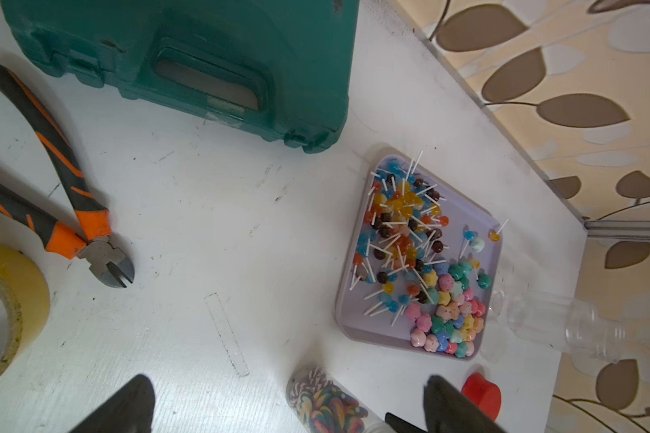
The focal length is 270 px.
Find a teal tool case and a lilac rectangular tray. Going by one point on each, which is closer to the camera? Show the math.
Teal tool case: at (272, 43), depth ~ 21.7 cm
Lilac rectangular tray: at (364, 329), depth ~ 34.8 cm
Compare the depths: 21.7 < 34.8
Answer: teal tool case
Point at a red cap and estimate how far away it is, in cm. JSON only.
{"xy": [483, 393], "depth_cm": 43.5}
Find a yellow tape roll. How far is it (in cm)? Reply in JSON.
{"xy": [3, 266], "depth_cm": 16.4}
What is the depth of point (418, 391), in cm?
40.3
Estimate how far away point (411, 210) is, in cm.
35.7
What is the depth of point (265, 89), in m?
0.234
